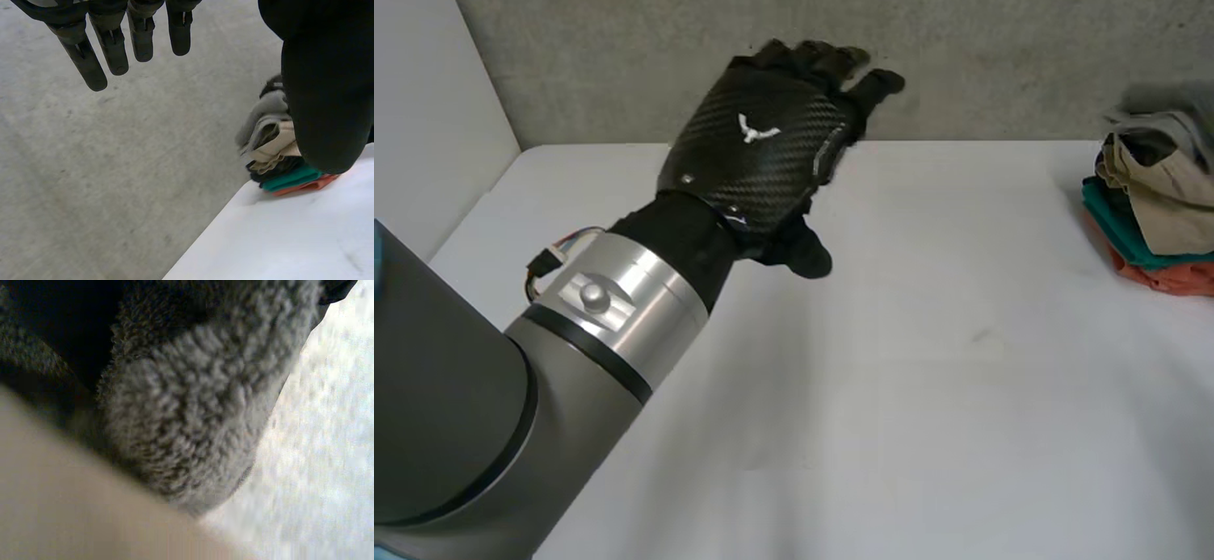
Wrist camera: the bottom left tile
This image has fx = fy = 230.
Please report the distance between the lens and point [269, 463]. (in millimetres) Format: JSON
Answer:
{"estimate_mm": 473}
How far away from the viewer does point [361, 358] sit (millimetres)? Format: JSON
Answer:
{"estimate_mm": 536}
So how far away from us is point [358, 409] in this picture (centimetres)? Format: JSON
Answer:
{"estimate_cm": 50.4}
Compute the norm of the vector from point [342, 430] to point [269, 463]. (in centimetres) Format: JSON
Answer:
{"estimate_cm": 18.0}
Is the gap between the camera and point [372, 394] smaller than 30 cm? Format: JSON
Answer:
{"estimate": false}
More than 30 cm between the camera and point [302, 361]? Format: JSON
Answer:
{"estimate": true}
